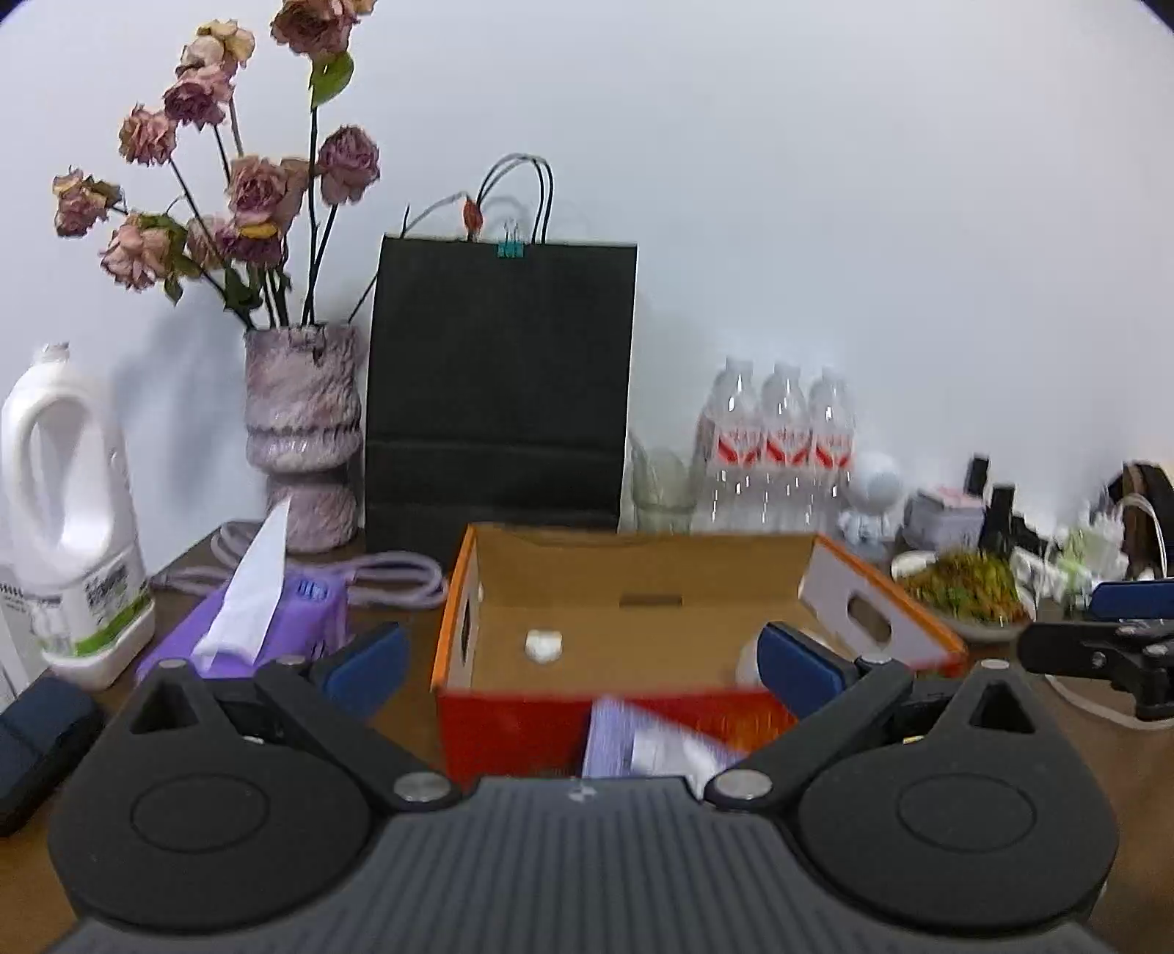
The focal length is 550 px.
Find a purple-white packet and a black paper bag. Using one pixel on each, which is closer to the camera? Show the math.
Purple-white packet: at (646, 745), depth ≈ 20.8 cm
Black paper bag: at (500, 389), depth ≈ 51.1 cm
Depths: 20.8 < 51.1
Closer to the camera: purple-white packet
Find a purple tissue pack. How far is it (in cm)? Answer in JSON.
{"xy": [294, 616], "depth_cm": 28.8}
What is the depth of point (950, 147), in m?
0.55
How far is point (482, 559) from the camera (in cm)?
46.6
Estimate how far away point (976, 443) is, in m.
0.69
